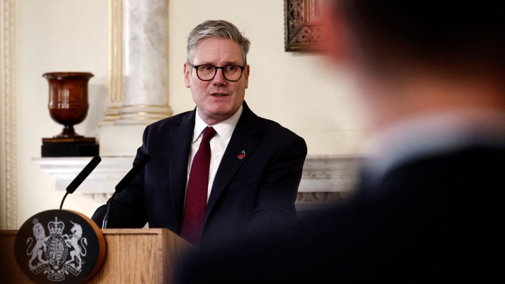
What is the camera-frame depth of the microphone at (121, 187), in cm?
454.7
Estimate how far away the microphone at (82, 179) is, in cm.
441.4
